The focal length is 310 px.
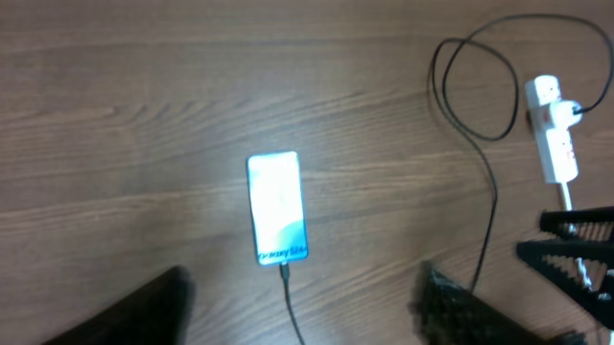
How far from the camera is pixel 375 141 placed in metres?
0.51

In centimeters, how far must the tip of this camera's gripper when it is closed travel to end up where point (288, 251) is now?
36.6

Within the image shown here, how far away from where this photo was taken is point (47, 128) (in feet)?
1.29

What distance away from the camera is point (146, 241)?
0.41 m

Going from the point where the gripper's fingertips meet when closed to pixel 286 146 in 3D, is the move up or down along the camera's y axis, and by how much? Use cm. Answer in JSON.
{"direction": "up", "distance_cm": 7.5}

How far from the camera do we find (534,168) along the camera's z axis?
23.62 inches

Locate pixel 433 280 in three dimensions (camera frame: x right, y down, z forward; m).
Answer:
(0.036, 0.031, 0.089)

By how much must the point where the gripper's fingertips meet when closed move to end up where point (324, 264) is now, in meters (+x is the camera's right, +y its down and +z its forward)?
(0.027, 0.106, 0.378)

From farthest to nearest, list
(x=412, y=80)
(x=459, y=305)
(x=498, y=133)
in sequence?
1. (x=498, y=133)
2. (x=412, y=80)
3. (x=459, y=305)

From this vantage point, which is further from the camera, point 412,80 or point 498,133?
point 498,133

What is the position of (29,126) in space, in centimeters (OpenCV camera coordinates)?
(-35.1, -5.9, 38.8)

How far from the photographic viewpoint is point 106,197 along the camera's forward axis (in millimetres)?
404

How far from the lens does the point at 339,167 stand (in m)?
0.49

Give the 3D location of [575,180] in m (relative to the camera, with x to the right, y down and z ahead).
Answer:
(0.542, 0.015, 0.626)

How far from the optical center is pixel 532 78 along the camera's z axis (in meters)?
0.62

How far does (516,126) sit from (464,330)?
0.65m

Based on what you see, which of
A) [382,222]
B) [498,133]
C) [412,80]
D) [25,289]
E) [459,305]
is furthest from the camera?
[498,133]

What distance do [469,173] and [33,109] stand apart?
0.67 m

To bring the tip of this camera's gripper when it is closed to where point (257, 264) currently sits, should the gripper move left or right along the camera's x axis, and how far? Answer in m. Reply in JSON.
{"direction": "left", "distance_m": 0.071}

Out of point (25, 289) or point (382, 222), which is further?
point (382, 222)

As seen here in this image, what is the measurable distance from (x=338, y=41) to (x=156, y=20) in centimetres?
27.5

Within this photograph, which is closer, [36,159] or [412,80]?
[36,159]

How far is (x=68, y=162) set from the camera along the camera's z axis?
39.6 centimetres

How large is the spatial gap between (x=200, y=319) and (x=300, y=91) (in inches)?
14.15

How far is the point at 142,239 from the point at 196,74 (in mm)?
240

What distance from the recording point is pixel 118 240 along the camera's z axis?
0.40 meters

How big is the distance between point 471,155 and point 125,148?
0.56 m
